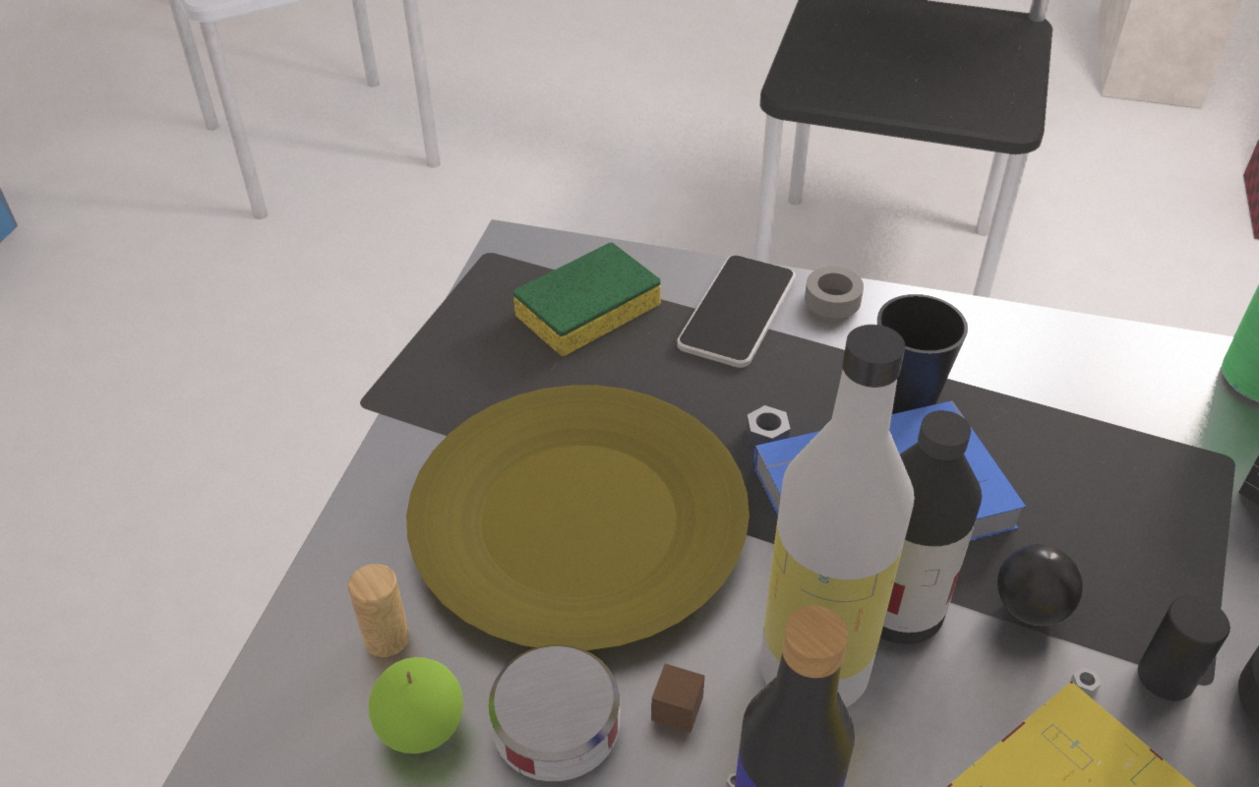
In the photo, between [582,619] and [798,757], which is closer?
[798,757]

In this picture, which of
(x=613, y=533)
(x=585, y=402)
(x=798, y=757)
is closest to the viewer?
(x=798, y=757)

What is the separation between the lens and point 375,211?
2.43 meters

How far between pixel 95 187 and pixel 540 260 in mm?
1741

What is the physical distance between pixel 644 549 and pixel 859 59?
51.52 inches

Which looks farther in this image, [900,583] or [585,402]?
[585,402]

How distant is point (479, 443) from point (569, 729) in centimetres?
27.9

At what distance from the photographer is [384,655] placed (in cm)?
82.5

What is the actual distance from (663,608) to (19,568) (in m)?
1.35

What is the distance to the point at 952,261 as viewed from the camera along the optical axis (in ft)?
7.57

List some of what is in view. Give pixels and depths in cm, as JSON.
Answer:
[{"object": "cup", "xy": [924, 332], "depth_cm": 98.7}, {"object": "nut", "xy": [767, 420], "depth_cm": 97.6}]

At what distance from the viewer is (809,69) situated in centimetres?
193.0

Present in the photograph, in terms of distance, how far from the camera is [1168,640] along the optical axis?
0.77 metres

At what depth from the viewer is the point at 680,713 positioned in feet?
2.53

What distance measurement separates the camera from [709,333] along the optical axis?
105.1 centimetres

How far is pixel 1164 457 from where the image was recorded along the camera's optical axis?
0.95m

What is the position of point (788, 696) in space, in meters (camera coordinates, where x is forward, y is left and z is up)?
(0.589, -0.079, -0.151)

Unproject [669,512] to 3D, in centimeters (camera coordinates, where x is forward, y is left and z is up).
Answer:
(91.2, -3.1, -9.1)
